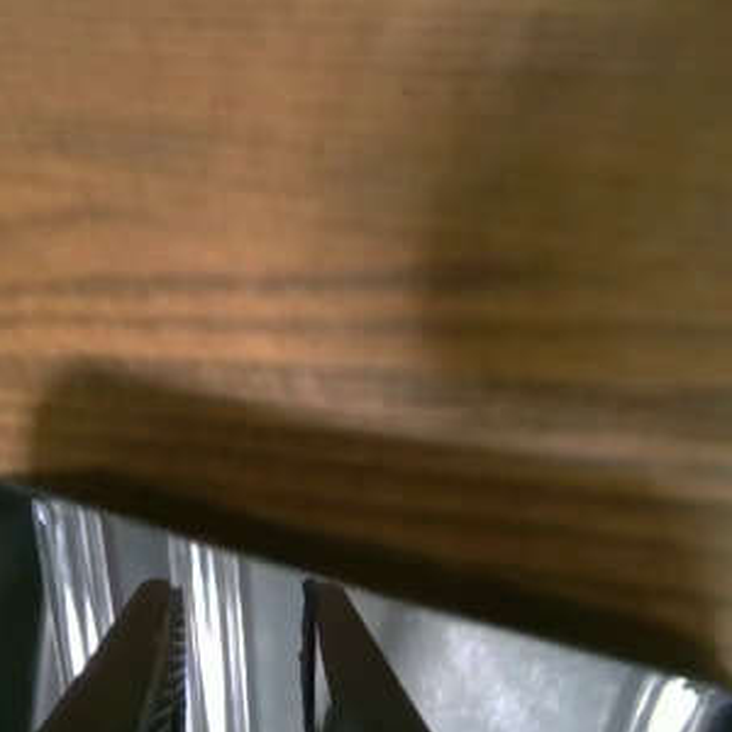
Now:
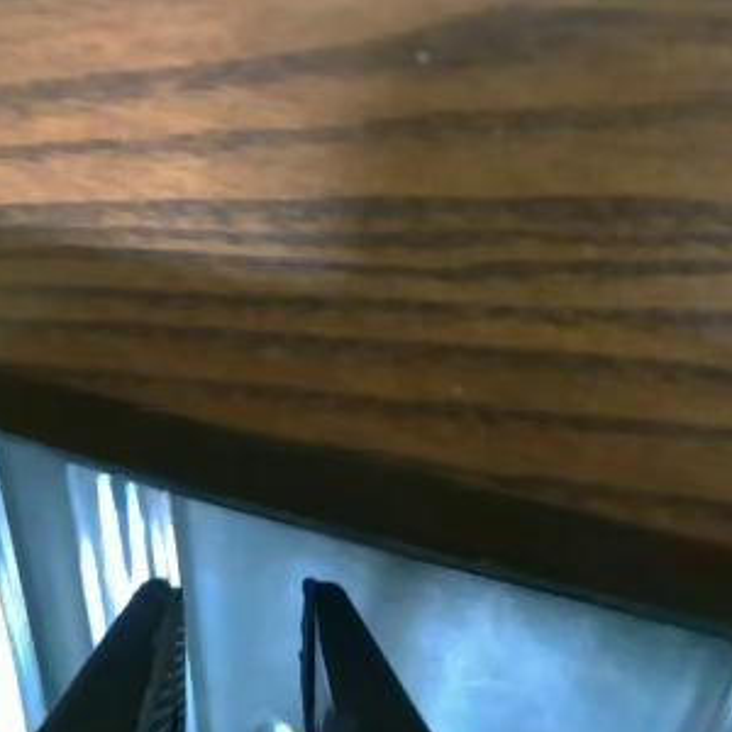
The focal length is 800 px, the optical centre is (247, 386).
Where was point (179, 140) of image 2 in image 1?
[256, 322]
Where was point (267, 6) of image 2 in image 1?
[320, 241]
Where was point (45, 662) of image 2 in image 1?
hidden
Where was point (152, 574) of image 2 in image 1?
[221, 632]
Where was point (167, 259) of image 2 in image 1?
[243, 403]
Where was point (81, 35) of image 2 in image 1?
[190, 247]
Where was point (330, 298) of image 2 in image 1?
[359, 436]
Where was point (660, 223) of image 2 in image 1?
[577, 398]
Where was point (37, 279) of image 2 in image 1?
[146, 411]
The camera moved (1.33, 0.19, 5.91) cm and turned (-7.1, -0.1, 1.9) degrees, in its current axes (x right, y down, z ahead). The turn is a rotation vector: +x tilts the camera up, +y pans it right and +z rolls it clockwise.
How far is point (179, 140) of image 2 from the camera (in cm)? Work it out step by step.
Same point in image 1: (256, 322)
Lens distortion: small
With the camera's turn undone = (256, 322) rotated by (7.1, 0.1, -1.9) degrees = (254, 220)
Disparity in y = 220 - 140 = 80 px
Pixels from centre = 220 - 386 = -166 px
Depth = (focal length * move down - pixels from centre * move ahead) / disparity = (800 * 0.19 - (-166) * 5.91) / 80 = (152 - (-981.06)) / 80 = 1133.06 / 80 = 14.2 cm
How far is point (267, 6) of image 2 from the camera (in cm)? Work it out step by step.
Same point in image 1: (320, 241)
Lens distortion: small
With the camera's turn undone = (320, 241) rotated by (7.1, 0.1, -1.9) degrees = (317, 133)
Disparity in y = 133 - 6 = 127 px
Pixels from centre = 133 - 386 = -253 px
Depth = (focal length * move down - pixels from centre * move ahead) / disparity = (800 * 0.19 - (-253) * 5.91) / 127 = (152 - (-1495.23)) / 127 = 1647.23 / 127 = 13.0 cm
